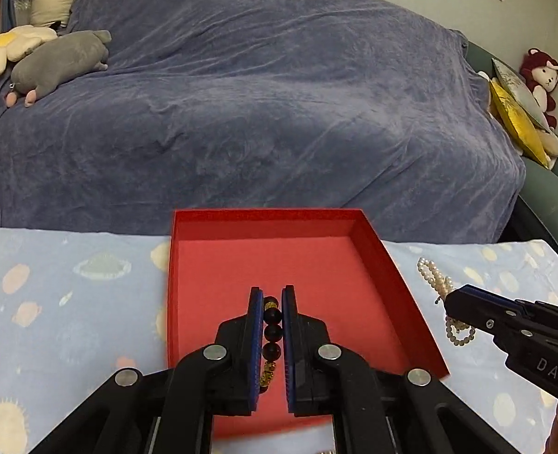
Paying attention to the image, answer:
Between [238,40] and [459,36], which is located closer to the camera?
[238,40]

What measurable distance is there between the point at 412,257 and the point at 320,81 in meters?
0.823

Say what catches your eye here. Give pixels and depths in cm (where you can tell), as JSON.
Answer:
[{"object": "blue-covered sofa", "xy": [251, 100], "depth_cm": 74.7}, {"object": "red box", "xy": [302, 257], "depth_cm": 35.8}, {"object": "pearls", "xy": [441, 285]}, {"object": "dark bead bracelet", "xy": [272, 332]}]

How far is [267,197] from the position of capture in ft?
2.631

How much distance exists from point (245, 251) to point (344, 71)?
0.949 metres

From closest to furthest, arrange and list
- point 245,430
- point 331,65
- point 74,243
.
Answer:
point 245,430 < point 74,243 < point 331,65

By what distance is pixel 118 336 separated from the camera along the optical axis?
0.773ft

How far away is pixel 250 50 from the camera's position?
914 millimetres

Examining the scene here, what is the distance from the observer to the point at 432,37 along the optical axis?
1.095 meters

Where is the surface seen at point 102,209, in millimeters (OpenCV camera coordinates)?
(-537, -54, 756)

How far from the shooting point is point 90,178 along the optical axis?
2.297 ft

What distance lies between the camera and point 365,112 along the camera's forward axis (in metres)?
0.833

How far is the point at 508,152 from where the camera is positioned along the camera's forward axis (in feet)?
3.125

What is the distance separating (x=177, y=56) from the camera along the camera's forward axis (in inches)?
35.70

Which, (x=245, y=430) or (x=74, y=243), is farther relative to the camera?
(x=74, y=243)

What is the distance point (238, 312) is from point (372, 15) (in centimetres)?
136.8

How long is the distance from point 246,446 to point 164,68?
1.108m

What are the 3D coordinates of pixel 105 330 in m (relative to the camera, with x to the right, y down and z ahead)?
(-0.173, 0.104, 0.237)
